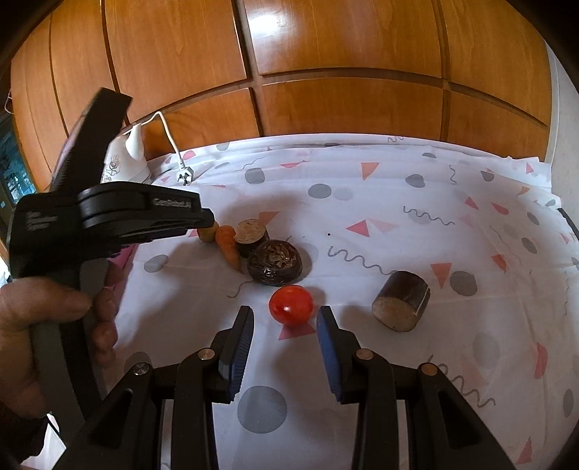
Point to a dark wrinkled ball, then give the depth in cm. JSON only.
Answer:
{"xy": [274, 263], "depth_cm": 17.1}

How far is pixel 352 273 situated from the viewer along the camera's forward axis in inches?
7.00

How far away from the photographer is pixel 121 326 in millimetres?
158

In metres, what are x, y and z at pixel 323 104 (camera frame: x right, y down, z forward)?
(0.074, -0.281, 0.352)

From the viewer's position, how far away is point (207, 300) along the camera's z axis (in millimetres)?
174

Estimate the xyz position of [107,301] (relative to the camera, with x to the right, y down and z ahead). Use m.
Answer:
(-0.101, 0.028, 0.096)

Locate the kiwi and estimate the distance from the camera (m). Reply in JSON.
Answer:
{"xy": [208, 235], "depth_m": 0.220}

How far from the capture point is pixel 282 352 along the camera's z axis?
0.136 meters

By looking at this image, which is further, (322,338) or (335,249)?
(335,249)

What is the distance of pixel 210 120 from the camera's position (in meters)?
0.406

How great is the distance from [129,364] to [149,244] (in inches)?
6.03

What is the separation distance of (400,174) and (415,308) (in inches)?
8.69

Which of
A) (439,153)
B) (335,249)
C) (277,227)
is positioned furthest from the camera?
(439,153)

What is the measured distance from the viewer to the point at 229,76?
331 mm

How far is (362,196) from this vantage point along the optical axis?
258mm

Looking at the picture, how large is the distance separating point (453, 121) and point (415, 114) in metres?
0.092

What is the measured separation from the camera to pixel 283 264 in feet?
0.559

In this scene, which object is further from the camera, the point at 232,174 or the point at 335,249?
the point at 232,174

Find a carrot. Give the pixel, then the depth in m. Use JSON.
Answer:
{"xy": [228, 246], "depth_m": 0.206}

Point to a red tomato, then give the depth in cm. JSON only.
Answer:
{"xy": [291, 306], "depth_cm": 14.2}

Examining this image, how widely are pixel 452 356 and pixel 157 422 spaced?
0.552ft
